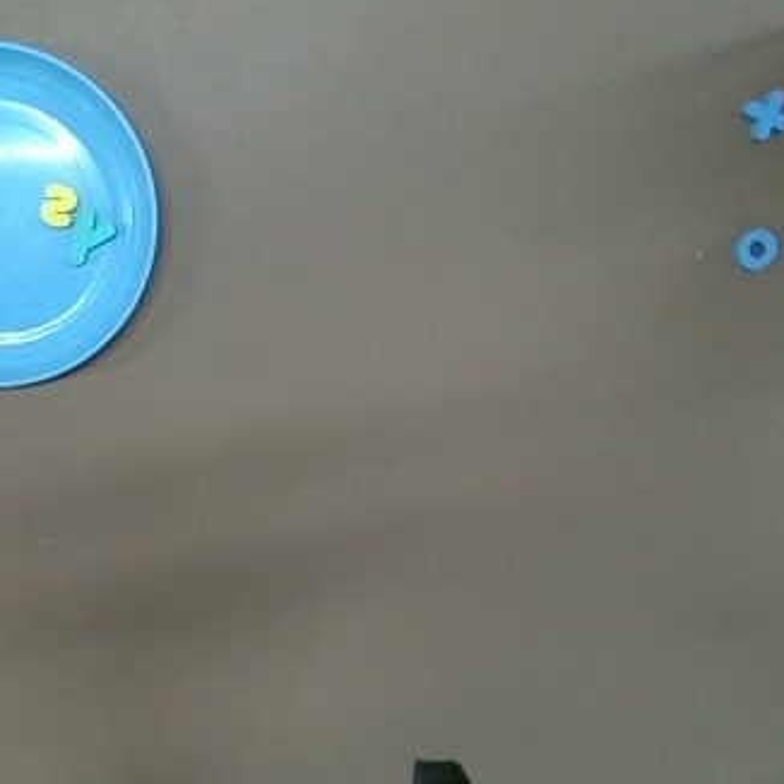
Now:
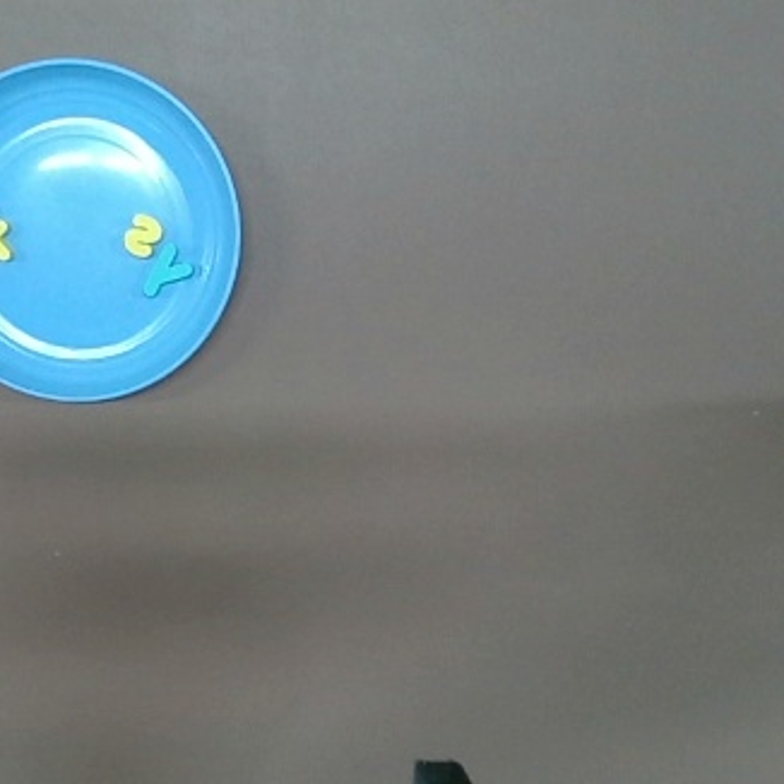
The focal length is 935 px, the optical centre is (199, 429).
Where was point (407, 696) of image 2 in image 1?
[420, 608]
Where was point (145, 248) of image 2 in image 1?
[64, 218]
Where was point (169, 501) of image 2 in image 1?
[143, 465]
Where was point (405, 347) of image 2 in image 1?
[341, 262]
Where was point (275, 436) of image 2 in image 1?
[233, 378]
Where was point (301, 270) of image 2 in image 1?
[222, 207]
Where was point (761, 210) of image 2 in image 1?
[658, 52]
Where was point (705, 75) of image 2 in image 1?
out of view
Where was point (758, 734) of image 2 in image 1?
[772, 571]
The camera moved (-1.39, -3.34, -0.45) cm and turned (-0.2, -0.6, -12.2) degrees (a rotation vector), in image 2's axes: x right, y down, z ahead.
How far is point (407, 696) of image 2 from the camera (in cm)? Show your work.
In image 1: (420, 608)
Lens distortion: small
Corrected for the turn = (420, 608) rotated by (0.2, 0.6, 12.2) degrees = (388, 649)
Parallax in y = 649 - 696 = -47 px
Pixels from centre = 649 - 429 = 220 px
Depth = (focal length * move down - pixels from centre * move ahead) / parallax = (935 * (-3.34) - 220 * (-0.45)) / (-47) = (-3122.9 - (-99)) / (-47) = -3023.9 / (-47) = 64.3 cm
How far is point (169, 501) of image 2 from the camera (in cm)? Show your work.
In image 1: (143, 465)
Lens distortion: small
Corrected for the turn = (143, 465) rotated by (0.2, 0.6, 12.2) degrees = (147, 450)
Parallax in y = 450 - 501 = -51 px
Pixels from centre = 450 - 429 = 21 px
Depth = (focal length * move down - pixels from centre * move ahead) / parallax = (935 * (-3.34) - 21 * (-0.45)) / (-51) = (-3122.9 - (-9.45)) / (-51) = -3113.45 / (-51) = 61.0 cm
